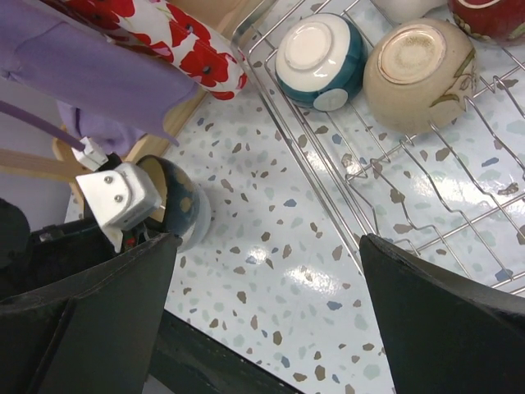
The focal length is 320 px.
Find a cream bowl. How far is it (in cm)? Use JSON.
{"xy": [420, 70], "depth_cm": 29.6}
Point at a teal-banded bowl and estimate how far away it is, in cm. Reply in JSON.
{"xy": [321, 55], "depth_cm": 34.9}
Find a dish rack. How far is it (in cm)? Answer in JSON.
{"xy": [441, 192], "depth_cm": 36.1}
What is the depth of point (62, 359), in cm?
7.0
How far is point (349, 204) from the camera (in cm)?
40.7
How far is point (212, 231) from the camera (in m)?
0.52
